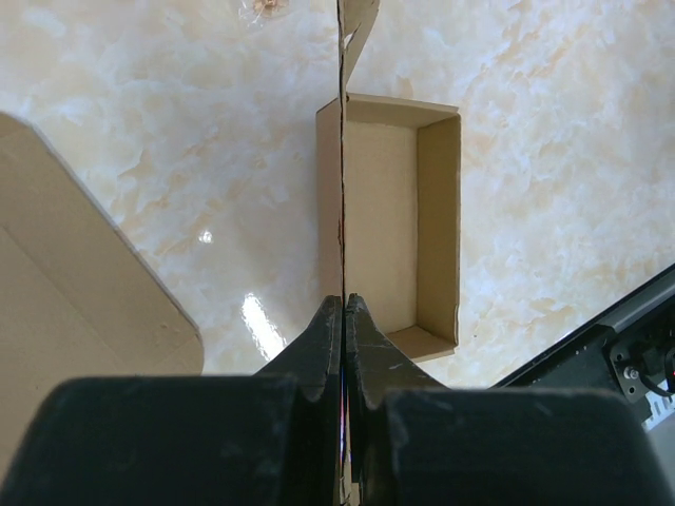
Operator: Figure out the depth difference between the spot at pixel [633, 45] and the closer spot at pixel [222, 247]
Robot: About 87 millimeters
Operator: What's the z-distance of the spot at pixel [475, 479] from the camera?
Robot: About 29 millimeters
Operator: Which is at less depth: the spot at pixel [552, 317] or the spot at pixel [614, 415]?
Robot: The spot at pixel [614, 415]
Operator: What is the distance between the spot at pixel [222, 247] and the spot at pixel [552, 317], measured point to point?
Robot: About 314 millimeters
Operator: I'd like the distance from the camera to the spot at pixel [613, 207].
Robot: About 406 millimeters
